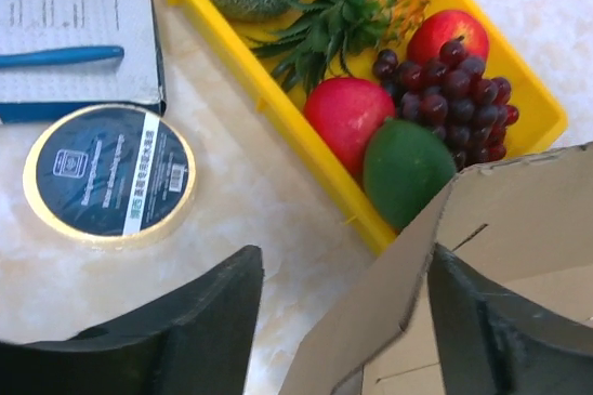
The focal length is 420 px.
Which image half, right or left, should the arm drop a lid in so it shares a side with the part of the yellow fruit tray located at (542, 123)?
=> Right.
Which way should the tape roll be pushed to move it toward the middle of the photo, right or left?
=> Right.
